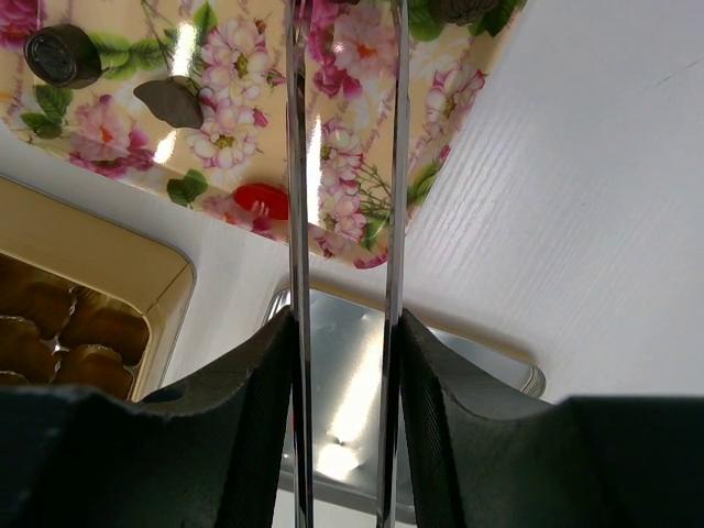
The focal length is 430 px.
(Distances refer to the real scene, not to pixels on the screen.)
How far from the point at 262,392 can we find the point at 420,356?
3.7cm

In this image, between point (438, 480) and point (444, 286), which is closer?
point (438, 480)

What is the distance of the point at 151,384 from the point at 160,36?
7.67 inches

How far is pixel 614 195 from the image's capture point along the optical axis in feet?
0.741

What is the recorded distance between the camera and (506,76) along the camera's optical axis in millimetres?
202

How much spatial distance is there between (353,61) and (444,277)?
12.8cm

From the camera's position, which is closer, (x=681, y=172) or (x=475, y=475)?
(x=475, y=475)

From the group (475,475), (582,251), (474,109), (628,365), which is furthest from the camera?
(628,365)

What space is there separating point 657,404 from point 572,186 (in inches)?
8.59

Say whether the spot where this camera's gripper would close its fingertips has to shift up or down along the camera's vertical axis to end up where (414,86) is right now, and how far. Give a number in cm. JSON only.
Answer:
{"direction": "up", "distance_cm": 10.2}

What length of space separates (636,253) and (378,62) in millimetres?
177

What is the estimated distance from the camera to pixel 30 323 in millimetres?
226

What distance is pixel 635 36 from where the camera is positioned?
19.2 cm

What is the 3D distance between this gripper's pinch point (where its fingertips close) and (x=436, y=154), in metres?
0.102

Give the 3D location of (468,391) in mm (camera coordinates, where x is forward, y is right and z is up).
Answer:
(80, 21, -24)

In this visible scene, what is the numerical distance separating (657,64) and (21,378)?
370 millimetres

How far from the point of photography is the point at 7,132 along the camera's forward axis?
0.225 meters

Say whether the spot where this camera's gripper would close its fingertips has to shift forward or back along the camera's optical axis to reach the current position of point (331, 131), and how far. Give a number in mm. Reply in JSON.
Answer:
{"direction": "forward", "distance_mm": 66}

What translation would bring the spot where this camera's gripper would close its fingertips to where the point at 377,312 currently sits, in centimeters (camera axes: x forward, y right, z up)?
(11.7, 1.8, -1.2)

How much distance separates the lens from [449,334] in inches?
10.64

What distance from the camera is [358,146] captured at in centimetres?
21.8

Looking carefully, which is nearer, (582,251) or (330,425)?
(582,251)

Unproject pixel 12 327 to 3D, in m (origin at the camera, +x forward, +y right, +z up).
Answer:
(0.256, -0.205, -0.038)

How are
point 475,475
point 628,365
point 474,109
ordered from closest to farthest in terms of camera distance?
point 475,475 < point 474,109 < point 628,365

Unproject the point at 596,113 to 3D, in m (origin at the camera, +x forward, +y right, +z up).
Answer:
(0.208, 0.118, 0.073)

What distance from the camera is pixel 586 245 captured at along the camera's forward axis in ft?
0.789

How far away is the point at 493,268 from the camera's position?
0.250 metres
